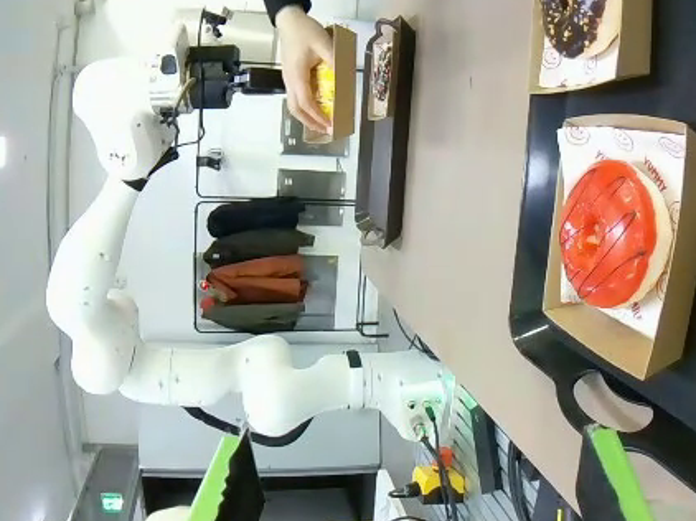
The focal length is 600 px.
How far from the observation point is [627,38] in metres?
0.326

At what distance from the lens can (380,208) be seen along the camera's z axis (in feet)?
3.606

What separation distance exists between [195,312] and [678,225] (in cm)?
434.7

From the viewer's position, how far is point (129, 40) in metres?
3.975

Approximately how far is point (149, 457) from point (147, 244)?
5.640 ft

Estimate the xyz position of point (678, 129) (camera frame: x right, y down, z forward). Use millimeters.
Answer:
(175, -72, 280)

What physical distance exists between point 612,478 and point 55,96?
14.173ft

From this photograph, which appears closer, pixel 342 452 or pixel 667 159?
pixel 667 159

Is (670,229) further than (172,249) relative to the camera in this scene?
No

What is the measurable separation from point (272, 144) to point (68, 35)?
172.2cm

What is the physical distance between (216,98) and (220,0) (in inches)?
146.71

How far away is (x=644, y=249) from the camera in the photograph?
1.032ft

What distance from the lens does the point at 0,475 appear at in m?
2.770

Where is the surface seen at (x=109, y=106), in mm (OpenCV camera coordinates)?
(-332, -213, 768)

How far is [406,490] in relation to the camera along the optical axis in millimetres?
1080

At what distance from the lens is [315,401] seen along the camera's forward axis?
1111 mm

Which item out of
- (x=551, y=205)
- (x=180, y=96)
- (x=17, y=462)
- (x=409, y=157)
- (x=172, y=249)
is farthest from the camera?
(x=172, y=249)

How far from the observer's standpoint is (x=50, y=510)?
3410 millimetres

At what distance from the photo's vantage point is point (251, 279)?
420.3 centimetres

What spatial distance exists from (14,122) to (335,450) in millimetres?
3364

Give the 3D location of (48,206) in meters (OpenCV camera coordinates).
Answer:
(-2.059, -0.374, 3.753)

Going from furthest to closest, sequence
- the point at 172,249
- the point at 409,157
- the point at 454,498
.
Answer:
the point at 172,249
the point at 454,498
the point at 409,157

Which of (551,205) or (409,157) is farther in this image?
(409,157)
